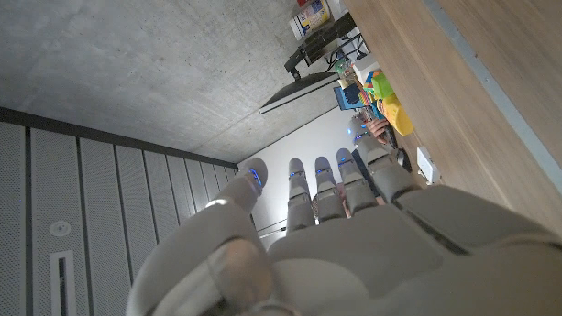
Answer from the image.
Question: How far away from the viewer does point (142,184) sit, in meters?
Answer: I'd say 1.474 m.

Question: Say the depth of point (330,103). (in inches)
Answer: Close to 85.2 in.

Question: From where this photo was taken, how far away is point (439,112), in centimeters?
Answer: It's roughly 32.8 cm from the lens.

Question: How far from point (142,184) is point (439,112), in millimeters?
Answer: The distance is about 1720 mm.

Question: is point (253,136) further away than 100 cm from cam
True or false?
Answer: True.

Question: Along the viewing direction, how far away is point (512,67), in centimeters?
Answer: Close to 18.0 cm.

